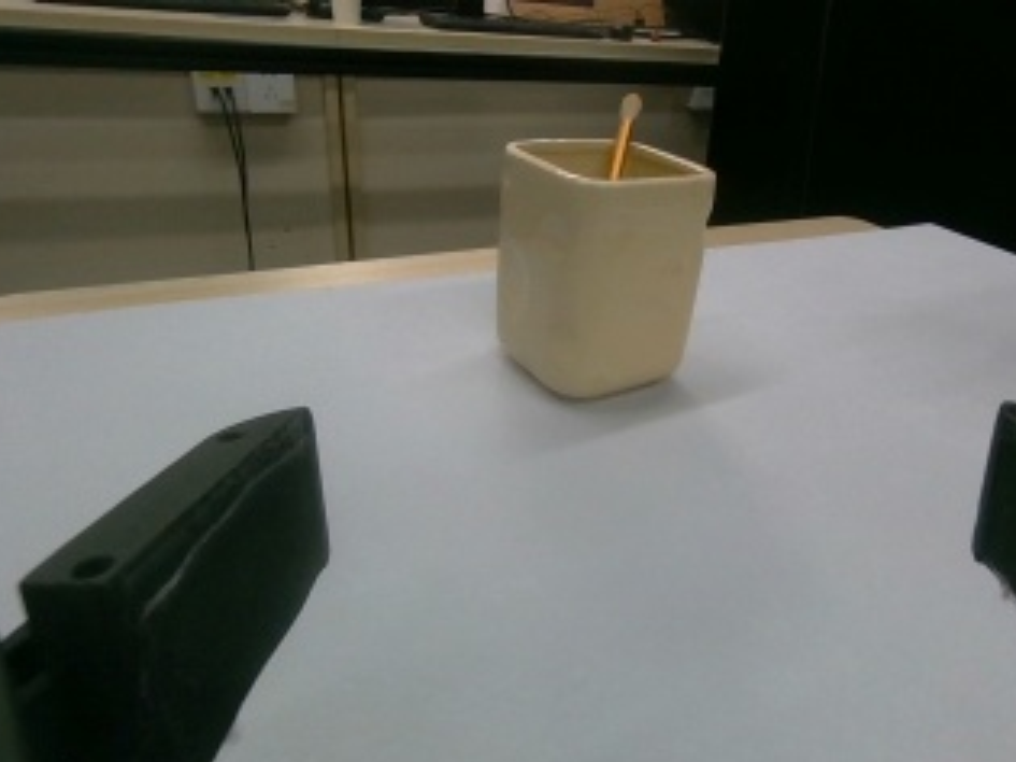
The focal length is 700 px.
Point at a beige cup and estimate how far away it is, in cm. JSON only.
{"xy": [601, 237], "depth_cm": 29.8}
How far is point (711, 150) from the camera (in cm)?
146.8
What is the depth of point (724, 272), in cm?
53.1
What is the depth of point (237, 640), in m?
0.069
